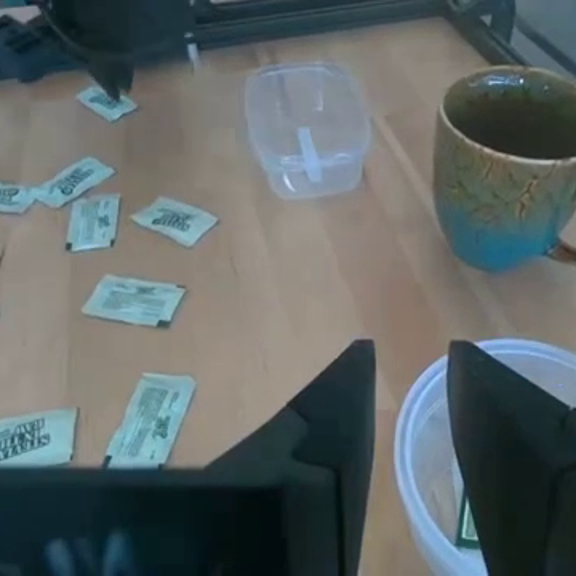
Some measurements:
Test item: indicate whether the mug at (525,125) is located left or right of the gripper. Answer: It's right for the mug at (525,125).
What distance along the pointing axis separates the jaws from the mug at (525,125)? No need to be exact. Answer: 11 in forward.
